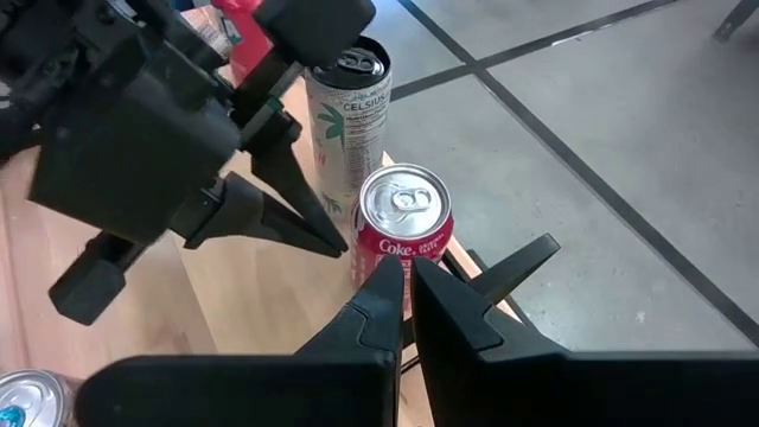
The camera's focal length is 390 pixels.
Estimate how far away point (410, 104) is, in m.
1.686
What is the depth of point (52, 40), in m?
0.129
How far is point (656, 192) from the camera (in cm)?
147.7
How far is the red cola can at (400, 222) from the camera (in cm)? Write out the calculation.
Actual size ≈ 5.6 cm
Edge pixels: (357, 222), (453, 222)
Apparent size = 453 - 357 = 96 px
Distance = focal length · actual size / apparent size = 390 · 5.6 / 96 = 22.8 cm
